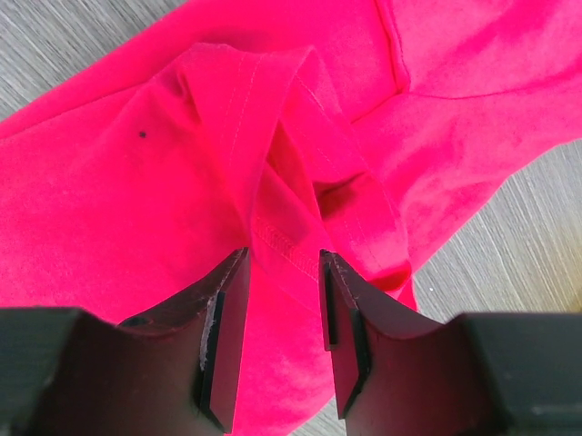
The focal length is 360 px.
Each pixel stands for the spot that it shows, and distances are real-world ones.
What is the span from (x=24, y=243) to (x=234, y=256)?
0.081m

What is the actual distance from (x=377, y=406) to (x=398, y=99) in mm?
177

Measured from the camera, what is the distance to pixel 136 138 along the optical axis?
0.481 ft

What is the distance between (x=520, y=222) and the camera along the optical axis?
0.963ft

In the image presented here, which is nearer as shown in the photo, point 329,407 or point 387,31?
point 387,31

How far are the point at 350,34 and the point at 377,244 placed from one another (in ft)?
0.376

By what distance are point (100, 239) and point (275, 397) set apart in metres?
0.118

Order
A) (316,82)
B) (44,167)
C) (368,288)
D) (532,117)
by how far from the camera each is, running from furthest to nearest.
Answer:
(532,117)
(316,82)
(44,167)
(368,288)

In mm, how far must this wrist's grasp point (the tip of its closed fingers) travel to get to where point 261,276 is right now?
32

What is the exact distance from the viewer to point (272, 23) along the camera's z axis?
17.3 cm

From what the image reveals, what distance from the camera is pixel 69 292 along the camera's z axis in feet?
0.474

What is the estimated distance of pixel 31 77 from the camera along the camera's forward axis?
0.483ft

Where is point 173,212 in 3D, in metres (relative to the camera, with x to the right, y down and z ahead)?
(-0.054, -0.003, 0.160)

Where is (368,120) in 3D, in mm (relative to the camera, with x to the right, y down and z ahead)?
(43, -55, 201)

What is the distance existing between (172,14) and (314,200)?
103mm

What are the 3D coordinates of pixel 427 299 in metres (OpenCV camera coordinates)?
(0.103, 0.062, 0.269)

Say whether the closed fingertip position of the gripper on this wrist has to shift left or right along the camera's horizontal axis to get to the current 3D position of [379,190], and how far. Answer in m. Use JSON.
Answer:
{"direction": "right", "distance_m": 0.047}

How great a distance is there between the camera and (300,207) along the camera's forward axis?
0.163 metres

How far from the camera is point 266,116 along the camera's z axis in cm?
13.0

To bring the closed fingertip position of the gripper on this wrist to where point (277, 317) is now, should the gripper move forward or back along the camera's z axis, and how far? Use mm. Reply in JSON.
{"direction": "forward", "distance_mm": 33}

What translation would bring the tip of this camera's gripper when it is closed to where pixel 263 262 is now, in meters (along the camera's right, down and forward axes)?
(-0.010, 0.002, 0.011)

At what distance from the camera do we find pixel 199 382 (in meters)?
0.072

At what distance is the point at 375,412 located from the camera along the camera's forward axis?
69 mm

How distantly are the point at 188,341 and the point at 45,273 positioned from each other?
11.0cm

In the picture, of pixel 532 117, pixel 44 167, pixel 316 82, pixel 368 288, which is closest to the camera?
pixel 368 288

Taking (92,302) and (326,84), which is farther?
(326,84)

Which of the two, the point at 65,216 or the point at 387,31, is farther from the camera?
the point at 387,31
